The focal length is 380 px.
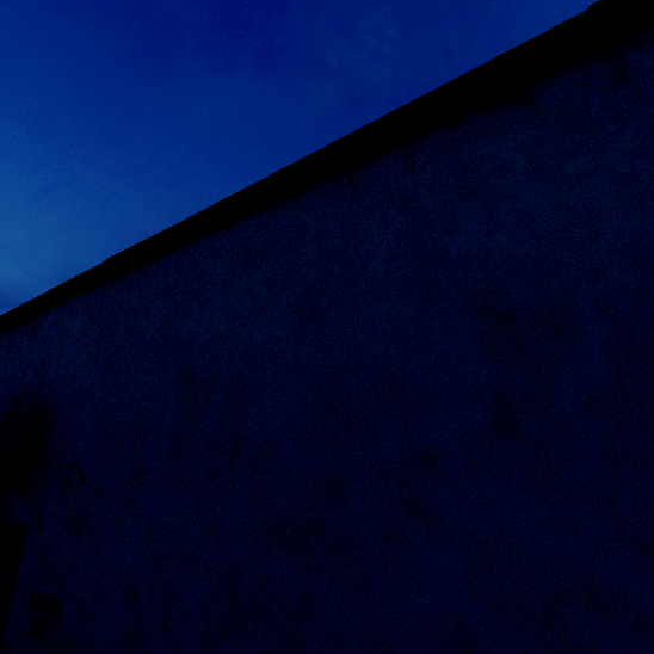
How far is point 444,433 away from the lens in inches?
81.9

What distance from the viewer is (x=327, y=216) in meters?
2.95

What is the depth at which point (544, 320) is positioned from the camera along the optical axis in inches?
77.1

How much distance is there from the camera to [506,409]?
1951 millimetres

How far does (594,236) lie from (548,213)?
268mm

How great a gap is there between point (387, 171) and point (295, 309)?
4.03 ft

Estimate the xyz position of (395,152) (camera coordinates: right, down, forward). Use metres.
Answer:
(0.51, -1.30, 2.76)

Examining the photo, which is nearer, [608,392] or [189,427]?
[608,392]

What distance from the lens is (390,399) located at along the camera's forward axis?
2.29 meters

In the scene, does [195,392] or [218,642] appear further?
[195,392]

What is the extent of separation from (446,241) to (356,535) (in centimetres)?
180

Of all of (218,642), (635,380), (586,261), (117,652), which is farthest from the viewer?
(117,652)

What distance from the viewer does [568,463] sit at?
1.76 m

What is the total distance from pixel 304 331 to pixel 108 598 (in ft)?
8.69

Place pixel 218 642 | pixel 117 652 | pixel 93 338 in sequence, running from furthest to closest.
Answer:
pixel 93 338 → pixel 117 652 → pixel 218 642

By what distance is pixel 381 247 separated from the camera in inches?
103

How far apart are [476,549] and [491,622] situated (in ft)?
0.91

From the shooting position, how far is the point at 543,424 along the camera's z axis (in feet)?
6.08

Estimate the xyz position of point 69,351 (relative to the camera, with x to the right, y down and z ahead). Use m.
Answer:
(-3.12, 0.29, 4.63)

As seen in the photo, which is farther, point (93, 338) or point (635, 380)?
point (93, 338)

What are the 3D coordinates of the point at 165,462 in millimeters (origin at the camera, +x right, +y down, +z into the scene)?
(-1329, 1103, 3189)

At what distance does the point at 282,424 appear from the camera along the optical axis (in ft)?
8.74

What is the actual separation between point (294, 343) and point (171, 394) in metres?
1.36
